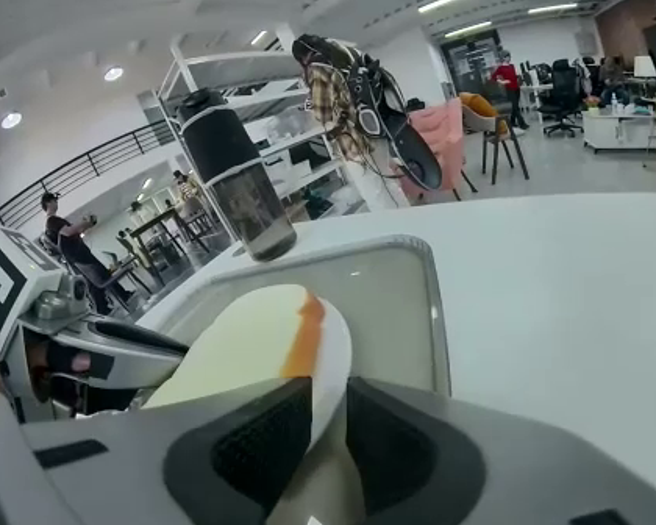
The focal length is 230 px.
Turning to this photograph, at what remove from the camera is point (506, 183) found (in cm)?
184.9

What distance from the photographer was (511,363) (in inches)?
3.93

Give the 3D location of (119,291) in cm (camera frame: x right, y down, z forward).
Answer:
(-291.9, 40.4, 266.3)

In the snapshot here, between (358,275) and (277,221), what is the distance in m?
0.17

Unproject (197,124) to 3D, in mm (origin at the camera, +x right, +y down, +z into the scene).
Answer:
(-167, -177, 254)

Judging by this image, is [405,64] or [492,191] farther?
[405,64]

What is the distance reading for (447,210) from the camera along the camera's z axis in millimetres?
266

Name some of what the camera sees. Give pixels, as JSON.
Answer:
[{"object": "bread", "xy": [235, 333]}]

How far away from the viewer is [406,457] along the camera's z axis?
61 millimetres

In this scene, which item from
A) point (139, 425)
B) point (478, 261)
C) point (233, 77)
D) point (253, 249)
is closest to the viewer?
point (139, 425)

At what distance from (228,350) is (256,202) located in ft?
0.74

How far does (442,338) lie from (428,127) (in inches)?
92.85

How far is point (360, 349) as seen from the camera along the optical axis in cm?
14.8

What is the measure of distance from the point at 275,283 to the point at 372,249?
12.0 centimetres

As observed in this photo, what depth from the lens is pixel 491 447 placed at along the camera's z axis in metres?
0.04

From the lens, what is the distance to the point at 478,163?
8.209ft

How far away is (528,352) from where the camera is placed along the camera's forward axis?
9.9cm

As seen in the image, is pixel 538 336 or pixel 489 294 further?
pixel 489 294
